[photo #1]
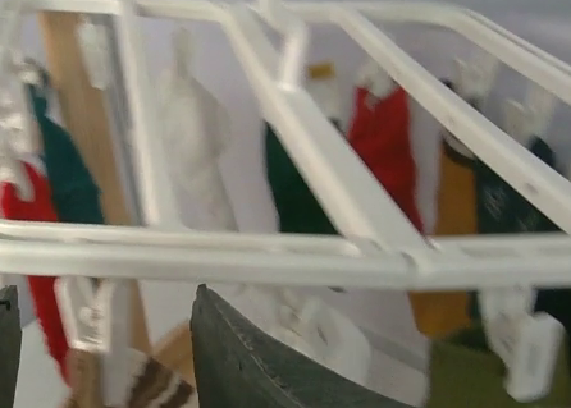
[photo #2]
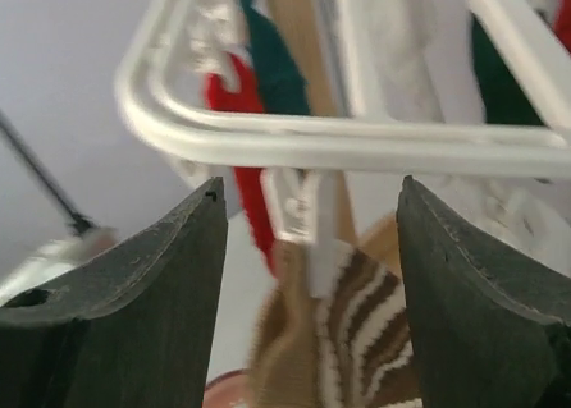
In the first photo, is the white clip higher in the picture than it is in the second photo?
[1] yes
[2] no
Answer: [2] no
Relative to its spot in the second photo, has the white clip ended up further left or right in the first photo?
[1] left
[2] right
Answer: [1] left
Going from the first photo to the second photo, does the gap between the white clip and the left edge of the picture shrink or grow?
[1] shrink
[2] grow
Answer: [2] grow
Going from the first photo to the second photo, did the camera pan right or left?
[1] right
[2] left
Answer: [2] left
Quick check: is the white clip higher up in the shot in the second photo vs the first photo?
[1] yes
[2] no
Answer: [1] yes
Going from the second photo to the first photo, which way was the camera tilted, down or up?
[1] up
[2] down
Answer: [1] up
